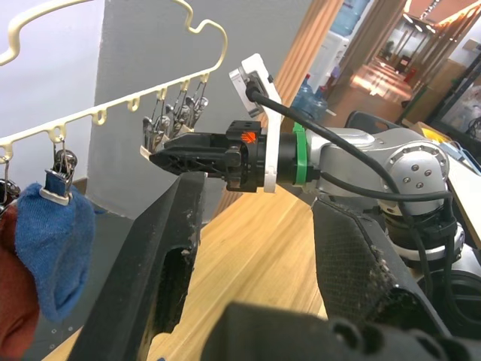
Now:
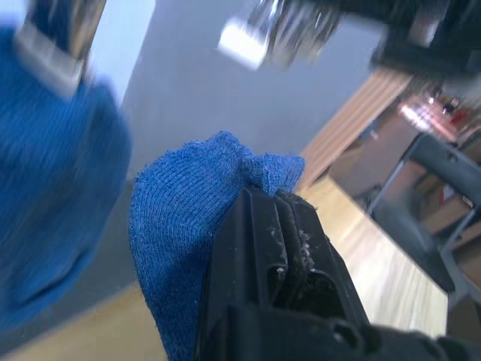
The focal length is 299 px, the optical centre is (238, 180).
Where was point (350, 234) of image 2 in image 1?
[287, 217]
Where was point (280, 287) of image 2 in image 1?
on the gripper
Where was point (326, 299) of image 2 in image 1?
on the gripper
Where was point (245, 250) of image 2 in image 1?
on the gripper
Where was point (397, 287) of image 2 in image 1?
hidden
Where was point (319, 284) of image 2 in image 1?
on the gripper
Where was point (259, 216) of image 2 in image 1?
on the gripper
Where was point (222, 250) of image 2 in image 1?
on the gripper
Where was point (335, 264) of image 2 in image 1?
on the gripper
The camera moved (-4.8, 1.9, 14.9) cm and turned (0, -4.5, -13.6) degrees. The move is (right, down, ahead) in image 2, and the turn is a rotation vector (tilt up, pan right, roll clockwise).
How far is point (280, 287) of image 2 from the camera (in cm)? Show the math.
In image 1: it moves with the camera, so can't triangulate
Estimated depth ≈ 6.2 cm
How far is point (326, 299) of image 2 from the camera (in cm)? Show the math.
In image 1: it moves with the camera, so can't triangulate
Estimated depth ≈ 6.0 cm
